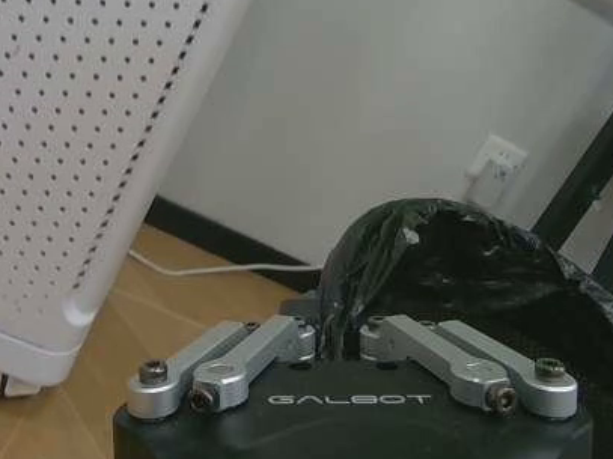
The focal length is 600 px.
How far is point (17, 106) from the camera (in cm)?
48.2
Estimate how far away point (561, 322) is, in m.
0.285
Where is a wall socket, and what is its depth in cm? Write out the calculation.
Pixel: (500, 158)
Edges: (474, 161), (509, 184)
Span in the image = √((509 − 474)² + (184 − 161)²) = 42 px
True span ≈ 7.4 cm
Distance from the camera = focal length × true span / span in the image = 600 × 7.4 / 42 = 105.7 cm
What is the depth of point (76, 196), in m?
0.509
